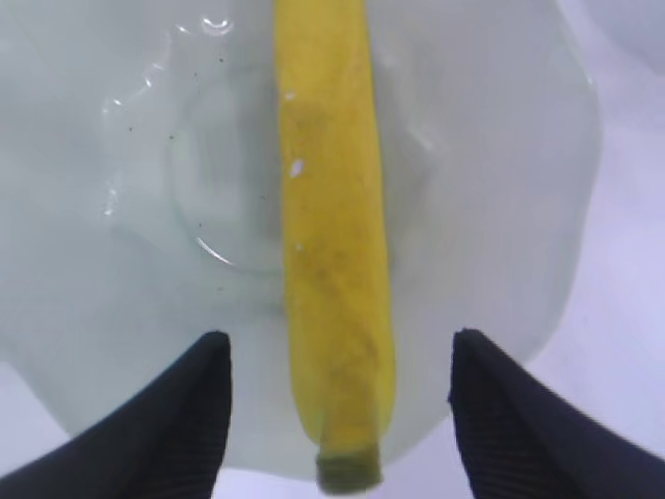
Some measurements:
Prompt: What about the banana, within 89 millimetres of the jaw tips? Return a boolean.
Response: True

